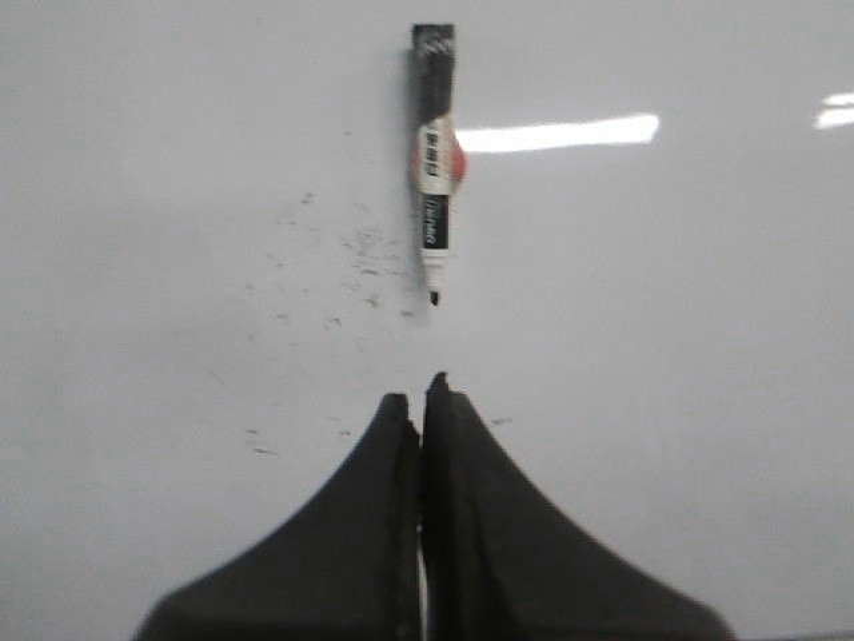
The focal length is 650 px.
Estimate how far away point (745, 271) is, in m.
0.371
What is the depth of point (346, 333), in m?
0.366
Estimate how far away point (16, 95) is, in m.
0.331
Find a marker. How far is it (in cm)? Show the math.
Position in the image: (431, 39)
Endpoints: (416, 164), (453, 164)
Size in pixels = 453 − 416 = 37 px
Real size ≈ 1.8 cm
Depth = focal length × real size / size in pixels = 650 × 1.8 / 37 = 31.6 cm
